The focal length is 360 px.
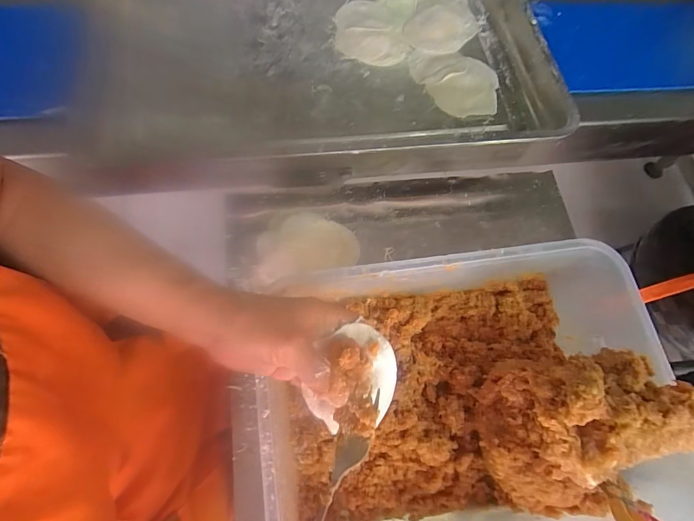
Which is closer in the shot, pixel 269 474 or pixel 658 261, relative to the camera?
pixel 269 474

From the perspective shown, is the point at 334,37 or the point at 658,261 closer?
the point at 334,37

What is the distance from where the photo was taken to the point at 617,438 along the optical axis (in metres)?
0.275

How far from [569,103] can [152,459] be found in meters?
0.604

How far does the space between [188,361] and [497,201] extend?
1.743 feet

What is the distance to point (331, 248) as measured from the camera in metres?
0.464

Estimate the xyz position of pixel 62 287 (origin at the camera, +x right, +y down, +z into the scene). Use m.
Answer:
(-0.212, 0.020, 0.265)

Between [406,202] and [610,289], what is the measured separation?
28.6 cm

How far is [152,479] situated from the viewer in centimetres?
32.7

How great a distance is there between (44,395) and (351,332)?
0.200m

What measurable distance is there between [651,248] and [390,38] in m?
0.637

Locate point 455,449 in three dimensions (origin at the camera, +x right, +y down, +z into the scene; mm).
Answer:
(116, 201, 379)

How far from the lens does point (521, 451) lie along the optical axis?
13.11 inches

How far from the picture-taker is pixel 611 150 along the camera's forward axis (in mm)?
600

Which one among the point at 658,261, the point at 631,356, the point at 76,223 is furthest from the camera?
the point at 658,261

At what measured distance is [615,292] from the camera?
38.0cm

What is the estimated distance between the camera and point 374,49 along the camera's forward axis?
50.7 centimetres

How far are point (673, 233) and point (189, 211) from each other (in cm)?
87.3

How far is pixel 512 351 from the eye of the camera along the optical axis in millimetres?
419

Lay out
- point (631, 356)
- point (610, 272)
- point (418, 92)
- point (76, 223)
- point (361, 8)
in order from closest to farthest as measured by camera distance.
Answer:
point (76, 223), point (631, 356), point (610, 272), point (418, 92), point (361, 8)

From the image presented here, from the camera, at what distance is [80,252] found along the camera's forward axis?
0.840 ft

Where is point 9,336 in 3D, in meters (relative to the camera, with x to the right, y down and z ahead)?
(-0.202, 0.046, 0.213)

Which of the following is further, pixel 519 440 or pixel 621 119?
pixel 621 119
